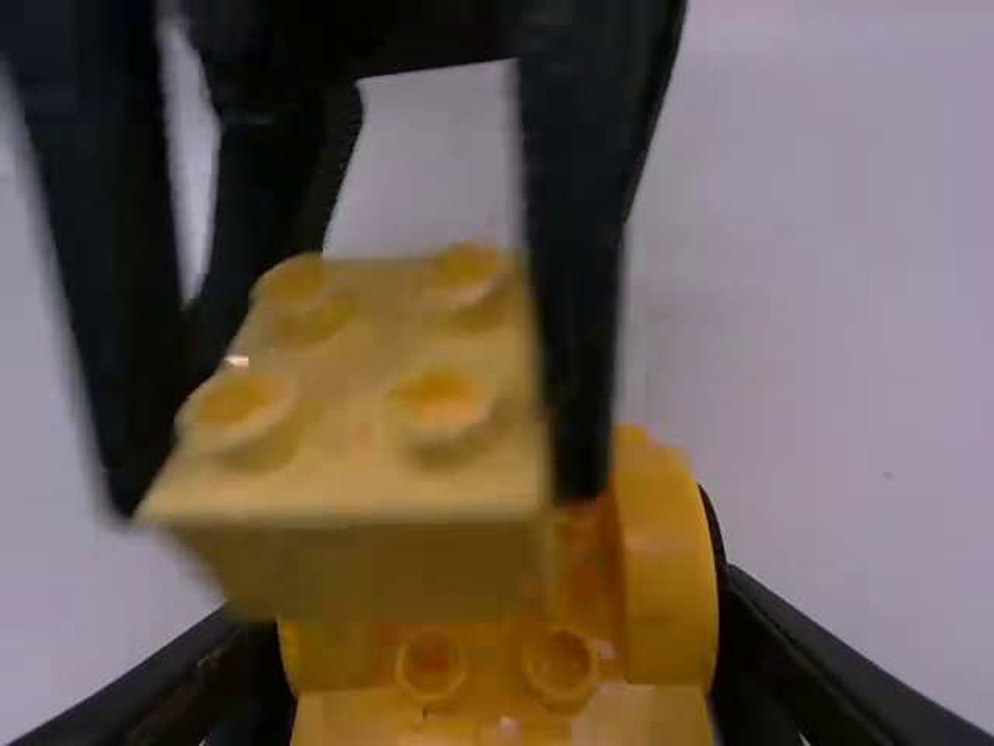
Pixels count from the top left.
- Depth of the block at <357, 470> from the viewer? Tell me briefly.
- Along the camera's viewing axis, the block at <357, 470> is 1.9 inches out.
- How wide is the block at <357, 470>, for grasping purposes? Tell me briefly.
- Width-wise, the block at <357, 470> comes in at 1.2 inches.
